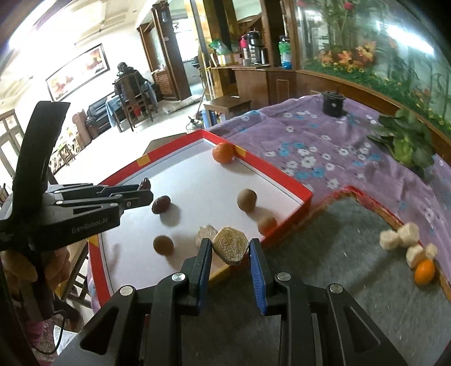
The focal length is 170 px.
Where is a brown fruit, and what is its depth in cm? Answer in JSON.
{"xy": [246, 200], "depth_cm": 19.7}
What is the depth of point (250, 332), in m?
0.12
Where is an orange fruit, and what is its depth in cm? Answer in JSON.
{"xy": [223, 151], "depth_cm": 26.6}
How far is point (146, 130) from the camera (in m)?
2.42
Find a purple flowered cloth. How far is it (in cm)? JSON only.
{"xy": [326, 153], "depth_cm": 27.1}
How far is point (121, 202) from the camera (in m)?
0.14
